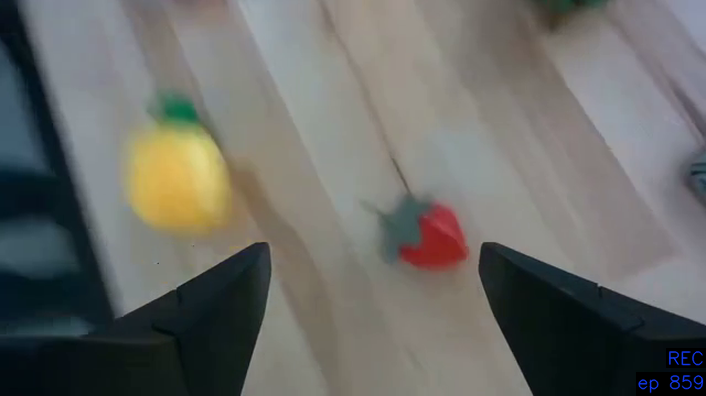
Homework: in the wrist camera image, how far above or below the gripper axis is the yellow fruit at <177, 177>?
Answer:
Up: 0.5 centimetres
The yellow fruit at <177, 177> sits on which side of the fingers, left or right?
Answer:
Left
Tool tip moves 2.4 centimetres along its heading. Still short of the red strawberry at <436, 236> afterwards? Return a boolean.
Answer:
True
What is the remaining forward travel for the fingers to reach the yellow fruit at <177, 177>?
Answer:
6.4 centimetres
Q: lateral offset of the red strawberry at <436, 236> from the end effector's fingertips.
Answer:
Right: 2.5 centimetres
